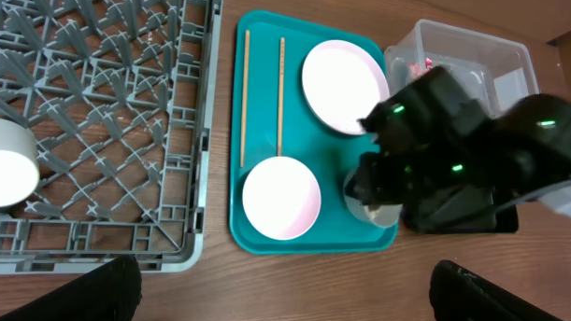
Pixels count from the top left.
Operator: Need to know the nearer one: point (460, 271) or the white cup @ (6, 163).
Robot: point (460, 271)
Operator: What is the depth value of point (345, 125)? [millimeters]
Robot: 554 millimeters
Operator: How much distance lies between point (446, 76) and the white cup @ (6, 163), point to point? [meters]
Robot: 0.423 meters
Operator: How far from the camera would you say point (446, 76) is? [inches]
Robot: 11.7 inches
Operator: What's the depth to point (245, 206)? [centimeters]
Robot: 41.5 centimeters
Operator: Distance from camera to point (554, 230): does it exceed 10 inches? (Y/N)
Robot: Y
